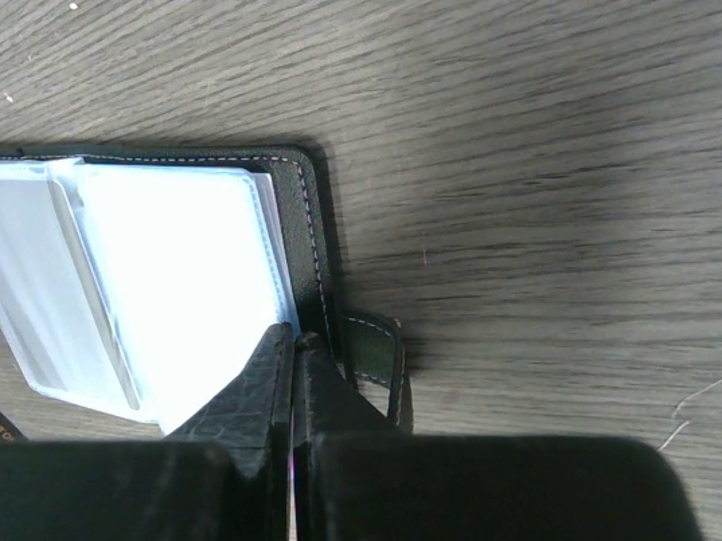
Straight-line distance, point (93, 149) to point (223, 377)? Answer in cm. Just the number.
7.5
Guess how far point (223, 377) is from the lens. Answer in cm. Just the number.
16.8
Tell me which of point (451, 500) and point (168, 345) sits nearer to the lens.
point (451, 500)
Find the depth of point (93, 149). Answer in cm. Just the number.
15.6
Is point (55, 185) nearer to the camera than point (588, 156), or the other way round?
point (588, 156)
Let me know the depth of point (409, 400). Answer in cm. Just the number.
14.0
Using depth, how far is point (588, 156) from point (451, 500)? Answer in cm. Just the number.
8.4
